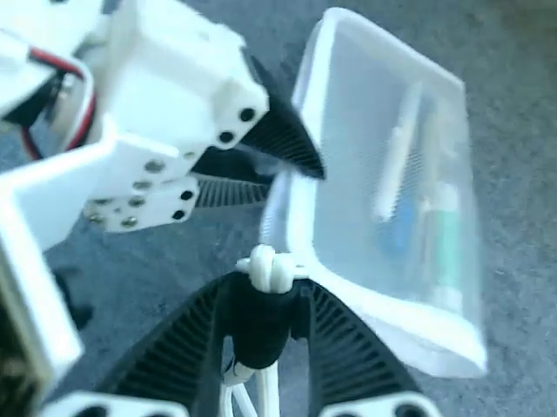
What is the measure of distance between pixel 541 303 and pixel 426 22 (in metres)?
0.24

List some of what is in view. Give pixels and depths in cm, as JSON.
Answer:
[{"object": "white-and-blue pen", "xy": [396, 174], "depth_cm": 27.7}, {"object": "pouch", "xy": [365, 130], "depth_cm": 28.2}]

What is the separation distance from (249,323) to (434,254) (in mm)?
186

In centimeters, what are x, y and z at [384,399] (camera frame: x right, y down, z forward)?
(1.8, 3.7, 7.6)

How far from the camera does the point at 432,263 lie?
0.865 feet

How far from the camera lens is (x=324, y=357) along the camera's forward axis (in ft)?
0.29

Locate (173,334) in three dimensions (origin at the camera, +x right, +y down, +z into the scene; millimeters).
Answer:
(-28, 30, 94)

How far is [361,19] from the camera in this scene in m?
0.29

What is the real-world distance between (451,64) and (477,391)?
242 mm

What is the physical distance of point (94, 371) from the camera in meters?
0.20

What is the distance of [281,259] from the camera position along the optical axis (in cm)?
11.2

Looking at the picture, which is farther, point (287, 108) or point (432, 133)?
point (432, 133)

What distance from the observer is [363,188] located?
268 mm

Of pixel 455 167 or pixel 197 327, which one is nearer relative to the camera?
pixel 197 327

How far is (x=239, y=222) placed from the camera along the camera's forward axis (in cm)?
24.2

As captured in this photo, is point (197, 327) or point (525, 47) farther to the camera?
point (525, 47)

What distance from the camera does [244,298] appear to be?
0.12 m

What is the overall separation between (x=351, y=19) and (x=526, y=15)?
19.2cm
